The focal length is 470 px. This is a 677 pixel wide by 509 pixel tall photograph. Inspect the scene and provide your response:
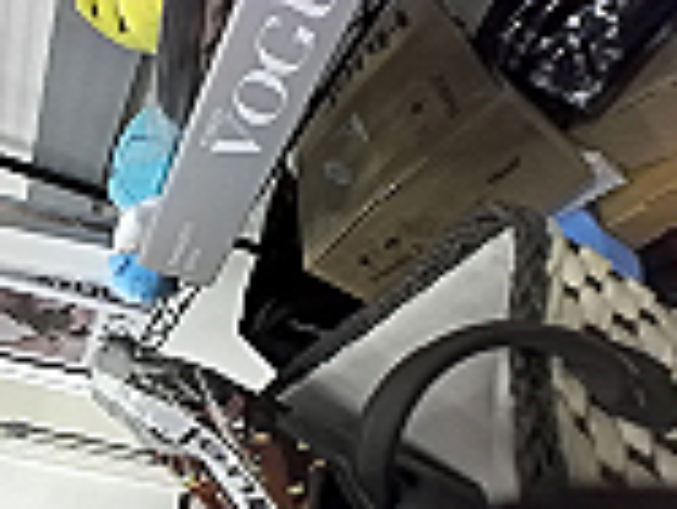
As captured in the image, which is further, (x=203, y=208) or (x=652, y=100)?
(x=652, y=100)

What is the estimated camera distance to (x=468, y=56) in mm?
475

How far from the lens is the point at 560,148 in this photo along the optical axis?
45.8 cm

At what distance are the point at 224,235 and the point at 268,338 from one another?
1.175 feet

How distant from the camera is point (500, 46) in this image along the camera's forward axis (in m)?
0.426

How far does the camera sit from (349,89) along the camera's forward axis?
63.8cm

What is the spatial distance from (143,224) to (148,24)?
167mm

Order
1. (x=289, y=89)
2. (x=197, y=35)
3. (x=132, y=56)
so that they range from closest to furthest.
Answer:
(x=289, y=89) < (x=197, y=35) < (x=132, y=56)

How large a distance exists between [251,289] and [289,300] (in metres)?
0.060

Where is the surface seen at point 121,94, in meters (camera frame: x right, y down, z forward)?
(-0.327, -0.241, 0.682)

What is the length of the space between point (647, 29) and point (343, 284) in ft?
1.145

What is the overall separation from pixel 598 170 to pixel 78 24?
65.8 centimetres

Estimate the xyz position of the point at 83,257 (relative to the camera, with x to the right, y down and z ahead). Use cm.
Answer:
(-27.0, 0.3, 47.4)

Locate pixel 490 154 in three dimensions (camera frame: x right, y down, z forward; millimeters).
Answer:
(138, -92, 455)

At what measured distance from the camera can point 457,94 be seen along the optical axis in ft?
1.515

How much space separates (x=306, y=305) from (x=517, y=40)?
378mm

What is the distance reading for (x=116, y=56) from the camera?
2.099 feet

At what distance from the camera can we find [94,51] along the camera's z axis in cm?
63.2

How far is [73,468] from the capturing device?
8.054 ft

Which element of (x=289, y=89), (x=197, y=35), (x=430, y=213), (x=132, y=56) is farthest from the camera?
(x=132, y=56)

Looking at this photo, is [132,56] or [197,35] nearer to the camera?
[197,35]

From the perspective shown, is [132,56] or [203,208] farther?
[132,56]

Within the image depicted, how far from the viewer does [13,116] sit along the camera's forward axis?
752 millimetres
